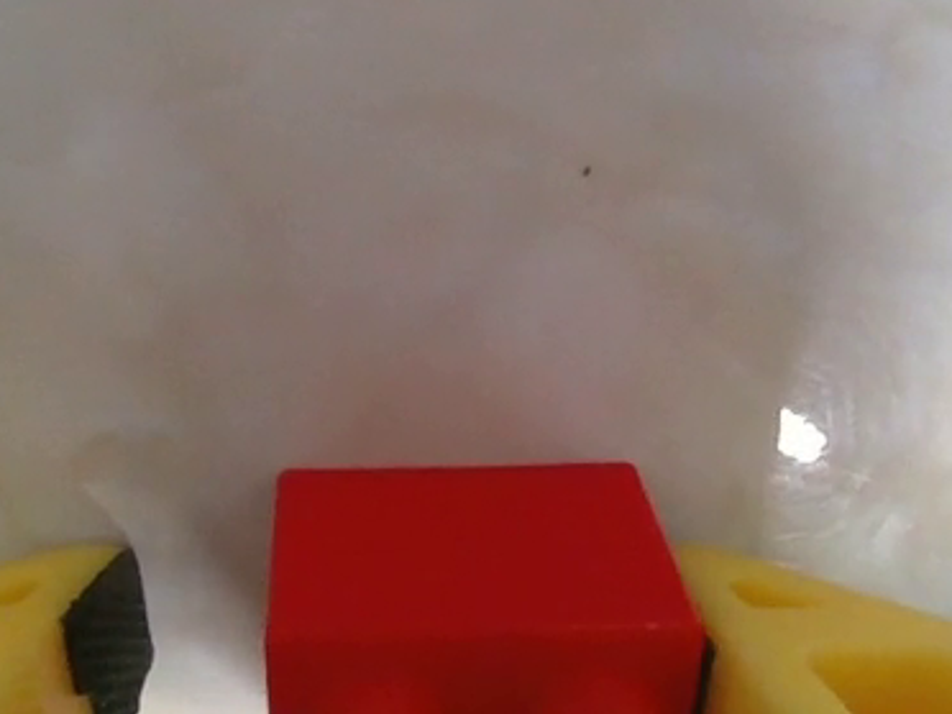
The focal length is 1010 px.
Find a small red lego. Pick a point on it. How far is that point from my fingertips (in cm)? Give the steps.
Where the fingertips would meet: pixel (385, 588), depth ≈ 9.4 cm
Small red lego: pixel (487, 641), depth ≈ 6.9 cm
Ahead = object depth − fingertip depth = 6.9 − 9.4 = -2.5 cm
Right of the fingertips ≈ 0.7 cm
Down from the fingertips ≈ -0.5 cm
Distance = √(ahead² + right² + down²) = √((-2.5)² + 0.7² + (-0.5)²) = 2.6 cm
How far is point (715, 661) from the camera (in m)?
0.072
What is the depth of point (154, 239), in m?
0.078
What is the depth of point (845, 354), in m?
0.084
